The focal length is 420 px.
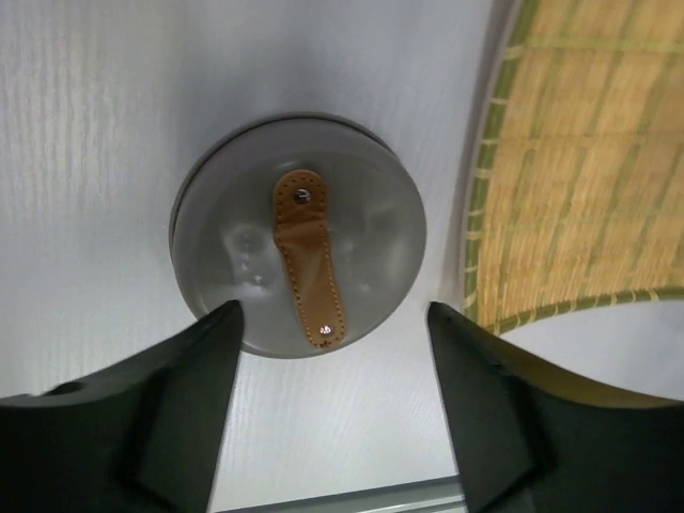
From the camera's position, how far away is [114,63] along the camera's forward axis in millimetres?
134

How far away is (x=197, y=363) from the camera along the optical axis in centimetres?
10.2

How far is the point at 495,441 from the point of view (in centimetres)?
9.0

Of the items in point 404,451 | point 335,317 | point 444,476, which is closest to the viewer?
point 335,317

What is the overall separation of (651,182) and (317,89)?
7.73 inches

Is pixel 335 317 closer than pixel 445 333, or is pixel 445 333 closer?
pixel 445 333

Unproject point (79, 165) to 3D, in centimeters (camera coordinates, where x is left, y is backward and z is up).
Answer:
(9.3, -14.5, 3.4)

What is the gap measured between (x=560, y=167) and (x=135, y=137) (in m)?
0.189

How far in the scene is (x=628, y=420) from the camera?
0.049m

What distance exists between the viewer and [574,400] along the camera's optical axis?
6.5 cm

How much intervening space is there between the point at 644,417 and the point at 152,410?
0.078 metres

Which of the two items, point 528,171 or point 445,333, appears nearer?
point 445,333

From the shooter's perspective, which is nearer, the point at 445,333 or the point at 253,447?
the point at 445,333

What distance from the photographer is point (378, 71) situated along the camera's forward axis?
0.525 feet

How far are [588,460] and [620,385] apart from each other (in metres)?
0.352

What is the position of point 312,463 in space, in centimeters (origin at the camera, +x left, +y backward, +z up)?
(2.0, -26.9, -13.2)

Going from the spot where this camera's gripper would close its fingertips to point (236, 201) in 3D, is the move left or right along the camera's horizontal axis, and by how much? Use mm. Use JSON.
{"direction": "left", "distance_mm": 36}

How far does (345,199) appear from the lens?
15.7cm

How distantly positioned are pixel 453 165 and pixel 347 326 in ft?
0.289

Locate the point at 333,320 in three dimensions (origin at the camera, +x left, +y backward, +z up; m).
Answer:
(0.004, -0.181, -0.026)

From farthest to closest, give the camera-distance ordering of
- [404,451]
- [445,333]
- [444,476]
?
[444,476] → [404,451] → [445,333]

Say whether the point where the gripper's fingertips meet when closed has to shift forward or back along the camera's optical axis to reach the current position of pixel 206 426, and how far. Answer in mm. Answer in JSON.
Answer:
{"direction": "back", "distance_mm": 40}

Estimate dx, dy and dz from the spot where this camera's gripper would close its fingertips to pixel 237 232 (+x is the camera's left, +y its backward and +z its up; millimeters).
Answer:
(36, -2, 29)

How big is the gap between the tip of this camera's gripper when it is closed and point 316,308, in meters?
0.025

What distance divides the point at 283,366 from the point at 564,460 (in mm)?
172

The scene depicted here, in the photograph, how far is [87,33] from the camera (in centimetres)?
12.8

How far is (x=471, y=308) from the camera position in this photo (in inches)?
8.37
